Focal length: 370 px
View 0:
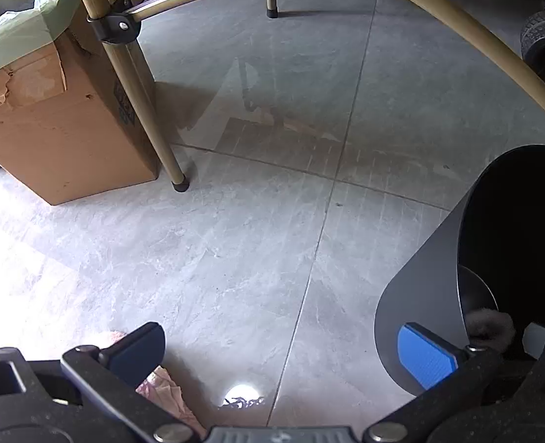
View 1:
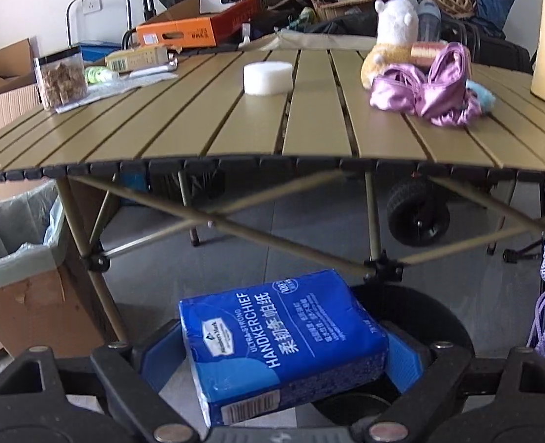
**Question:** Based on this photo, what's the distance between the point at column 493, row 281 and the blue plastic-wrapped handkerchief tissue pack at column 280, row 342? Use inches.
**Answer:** 35.2

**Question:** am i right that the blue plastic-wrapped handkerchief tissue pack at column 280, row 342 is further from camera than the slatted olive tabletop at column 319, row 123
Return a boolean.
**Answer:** False

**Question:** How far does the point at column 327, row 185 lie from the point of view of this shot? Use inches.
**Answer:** 48.3

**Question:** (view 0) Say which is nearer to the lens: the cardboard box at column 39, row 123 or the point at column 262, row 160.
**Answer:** cardboard box at column 39, row 123

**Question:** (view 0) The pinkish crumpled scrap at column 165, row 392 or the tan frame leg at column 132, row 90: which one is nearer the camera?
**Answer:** tan frame leg

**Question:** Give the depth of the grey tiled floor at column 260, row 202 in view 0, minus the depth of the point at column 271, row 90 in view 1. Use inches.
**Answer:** 4.2

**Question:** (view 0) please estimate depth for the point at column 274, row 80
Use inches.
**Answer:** 24.0

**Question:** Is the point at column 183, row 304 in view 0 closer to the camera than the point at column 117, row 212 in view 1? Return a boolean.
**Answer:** True

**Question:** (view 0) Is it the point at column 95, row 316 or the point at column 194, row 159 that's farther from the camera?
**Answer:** point at column 194, row 159

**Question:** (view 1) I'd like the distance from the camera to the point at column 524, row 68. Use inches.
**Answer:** 31.9

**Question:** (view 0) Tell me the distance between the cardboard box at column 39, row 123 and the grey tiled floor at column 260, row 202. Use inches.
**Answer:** 12.6

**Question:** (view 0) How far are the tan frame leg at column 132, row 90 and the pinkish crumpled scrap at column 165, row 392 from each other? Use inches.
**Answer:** 13.2

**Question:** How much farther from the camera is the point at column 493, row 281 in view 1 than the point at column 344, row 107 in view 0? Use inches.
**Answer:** 9.0

